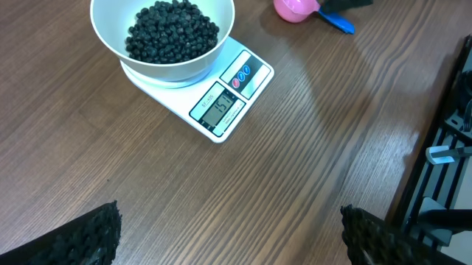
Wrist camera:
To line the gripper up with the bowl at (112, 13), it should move 15.9 cm to the left and 7.7 cm up.
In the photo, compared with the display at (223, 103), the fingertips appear lower.
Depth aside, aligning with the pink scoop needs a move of 10.1 cm to the right and 7.5 cm up.
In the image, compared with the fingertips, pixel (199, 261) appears lower.
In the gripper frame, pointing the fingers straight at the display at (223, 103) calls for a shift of 1.9 cm to the left and 4.0 cm down.
